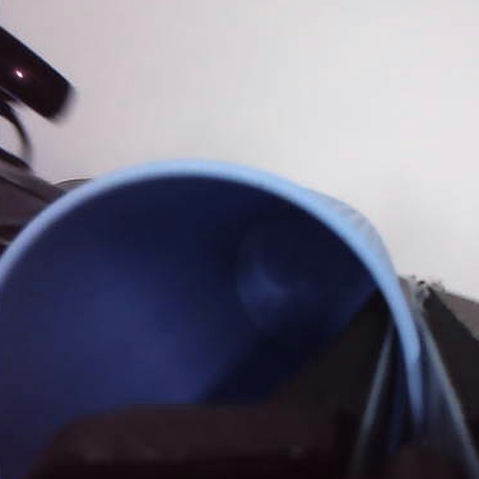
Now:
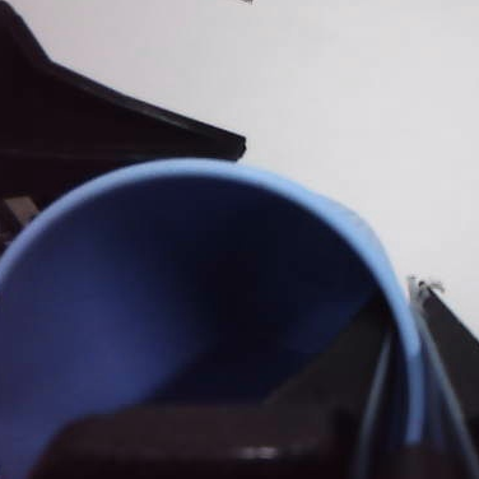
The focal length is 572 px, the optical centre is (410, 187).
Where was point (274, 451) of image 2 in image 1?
on the gripper
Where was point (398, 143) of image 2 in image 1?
[448, 80]
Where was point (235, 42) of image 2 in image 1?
[284, 11]
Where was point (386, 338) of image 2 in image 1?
on the gripper
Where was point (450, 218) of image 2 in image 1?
out of view
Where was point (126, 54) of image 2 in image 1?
[195, 40]
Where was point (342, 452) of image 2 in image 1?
on the gripper
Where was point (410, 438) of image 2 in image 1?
on the gripper
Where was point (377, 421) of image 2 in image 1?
on the gripper
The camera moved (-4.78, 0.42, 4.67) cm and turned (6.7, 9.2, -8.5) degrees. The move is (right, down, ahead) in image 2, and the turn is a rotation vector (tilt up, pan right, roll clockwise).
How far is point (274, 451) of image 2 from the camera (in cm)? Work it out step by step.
In image 1: it moves with the camera, so can't triangulate
Depth ~ 5.3 cm
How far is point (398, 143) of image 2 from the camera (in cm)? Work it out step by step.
In image 1: (448, 80)
Lens distortion: small
Corrected for the turn = (448, 80) rotated by (-6.7, -9.2, 8.5) degrees = (367, 148)
Shift in x = 367 - 398 = -31 px
Pixels from centre = 367 - 410 = -43 px
Depth = (focal length * move right - pixels from centre * move ahead) / shift = (572 * (-4.78) - (-43) * 4.67) / (-31) = (-2734.16 - (-200.81)) / (-31) = -2533.35 / (-31) = 81.7 cm
